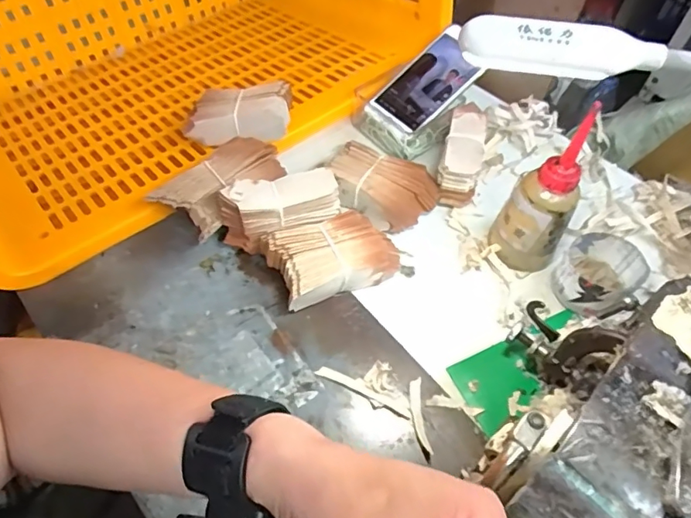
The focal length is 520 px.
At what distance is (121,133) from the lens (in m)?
0.634

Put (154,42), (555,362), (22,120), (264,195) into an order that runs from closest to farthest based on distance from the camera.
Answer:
(555,362), (264,195), (22,120), (154,42)

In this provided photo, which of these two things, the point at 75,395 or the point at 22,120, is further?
the point at 22,120

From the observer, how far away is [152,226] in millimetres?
537

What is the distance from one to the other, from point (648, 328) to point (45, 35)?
0.795 metres

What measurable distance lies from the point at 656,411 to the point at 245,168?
1.306 feet

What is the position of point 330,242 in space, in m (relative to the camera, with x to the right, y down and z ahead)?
(-0.014, -0.016, 0.500)

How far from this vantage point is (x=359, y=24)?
0.822m

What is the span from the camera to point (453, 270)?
21.46 inches

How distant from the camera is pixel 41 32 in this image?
0.702 m

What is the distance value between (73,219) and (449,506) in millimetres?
489

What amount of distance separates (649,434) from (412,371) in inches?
7.77

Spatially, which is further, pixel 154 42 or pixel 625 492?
pixel 154 42

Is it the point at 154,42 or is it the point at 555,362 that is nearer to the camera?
the point at 555,362

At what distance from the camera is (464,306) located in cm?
52.0

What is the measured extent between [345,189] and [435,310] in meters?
0.156

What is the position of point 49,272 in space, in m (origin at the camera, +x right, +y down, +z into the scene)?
(-0.283, 0.013, 0.490)

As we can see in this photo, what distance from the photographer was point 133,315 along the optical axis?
0.490 m

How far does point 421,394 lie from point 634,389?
17.3cm

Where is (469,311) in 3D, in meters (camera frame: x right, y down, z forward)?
(0.121, 0.052, 0.516)

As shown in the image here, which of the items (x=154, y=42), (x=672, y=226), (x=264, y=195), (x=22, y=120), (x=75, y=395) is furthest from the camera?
(x=154, y=42)

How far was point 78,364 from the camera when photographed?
29.3 cm

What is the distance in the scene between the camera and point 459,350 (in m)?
0.489
